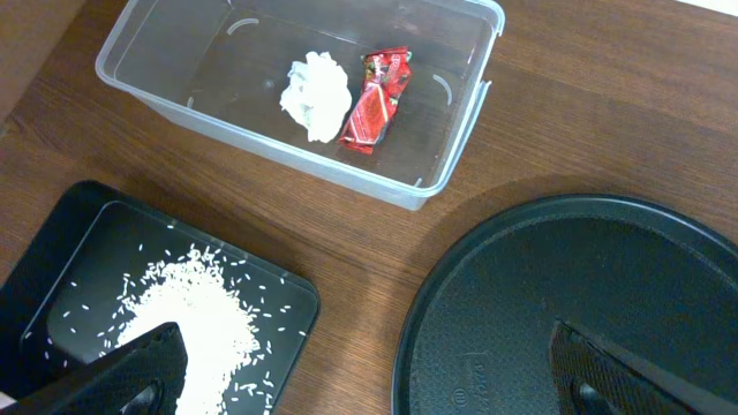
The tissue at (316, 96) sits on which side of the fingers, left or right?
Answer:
left
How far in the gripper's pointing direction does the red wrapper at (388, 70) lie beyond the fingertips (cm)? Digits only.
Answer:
33.7
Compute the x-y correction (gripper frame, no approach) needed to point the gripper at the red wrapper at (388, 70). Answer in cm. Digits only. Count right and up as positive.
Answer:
[1.9, 3.0]
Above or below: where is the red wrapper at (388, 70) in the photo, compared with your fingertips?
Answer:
above
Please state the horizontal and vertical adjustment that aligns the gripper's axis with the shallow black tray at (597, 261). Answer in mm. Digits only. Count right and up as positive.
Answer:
[216, -127]
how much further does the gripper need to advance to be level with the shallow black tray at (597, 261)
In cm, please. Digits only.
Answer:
22.4
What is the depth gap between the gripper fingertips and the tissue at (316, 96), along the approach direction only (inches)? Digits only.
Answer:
12.1
